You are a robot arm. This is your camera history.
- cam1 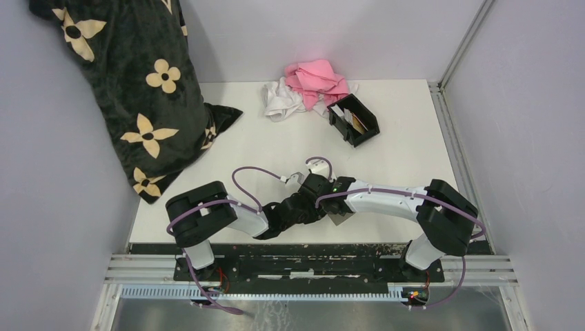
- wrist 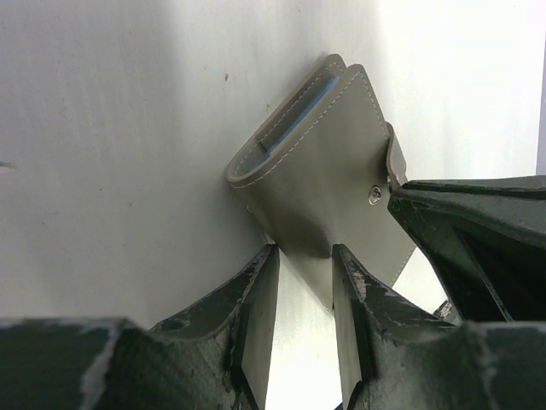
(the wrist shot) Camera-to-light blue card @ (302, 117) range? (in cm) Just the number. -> 14.5
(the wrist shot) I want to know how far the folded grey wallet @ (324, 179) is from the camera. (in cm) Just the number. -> 14.1
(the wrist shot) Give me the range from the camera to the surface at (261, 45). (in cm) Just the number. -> 13.8
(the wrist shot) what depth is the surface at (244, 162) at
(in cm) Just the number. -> 13.7
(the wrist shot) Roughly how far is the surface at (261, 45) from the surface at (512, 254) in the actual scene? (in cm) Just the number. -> 11.0
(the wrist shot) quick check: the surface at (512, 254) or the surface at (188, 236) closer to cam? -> surface at (512, 254)
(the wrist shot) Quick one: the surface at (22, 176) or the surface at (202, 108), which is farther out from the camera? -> surface at (202, 108)
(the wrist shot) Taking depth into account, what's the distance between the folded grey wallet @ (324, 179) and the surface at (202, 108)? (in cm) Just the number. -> 5.1
